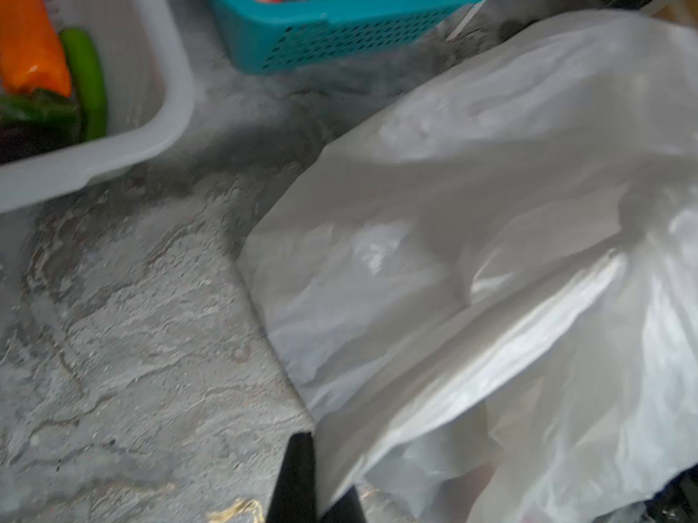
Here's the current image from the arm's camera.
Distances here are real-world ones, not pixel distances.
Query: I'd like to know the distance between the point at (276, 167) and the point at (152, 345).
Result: About 155 mm, straight-line.
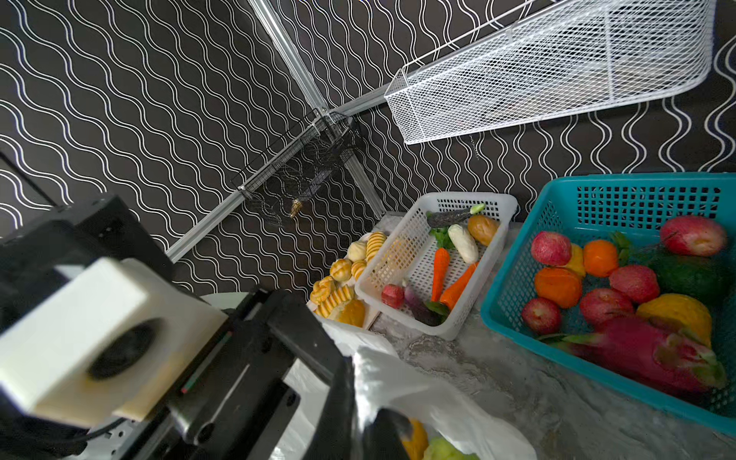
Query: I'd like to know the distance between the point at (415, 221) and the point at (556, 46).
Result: About 470 mm, straight-line.
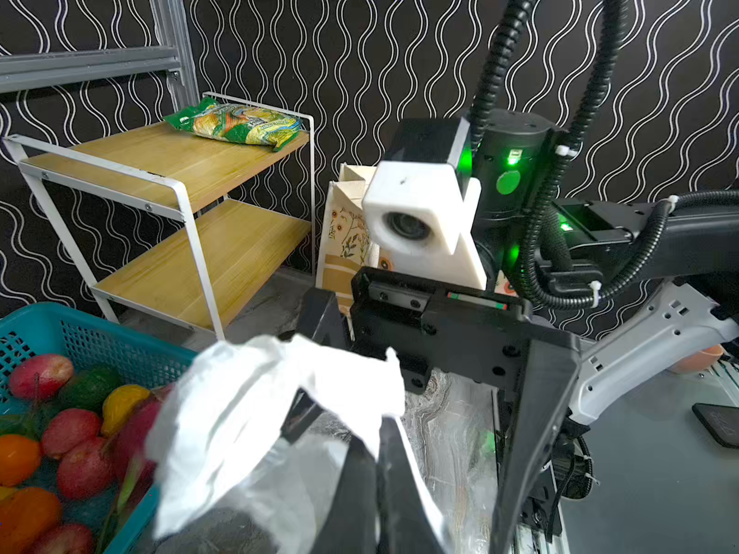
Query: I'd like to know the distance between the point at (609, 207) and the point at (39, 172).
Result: About 558 mm, straight-line.
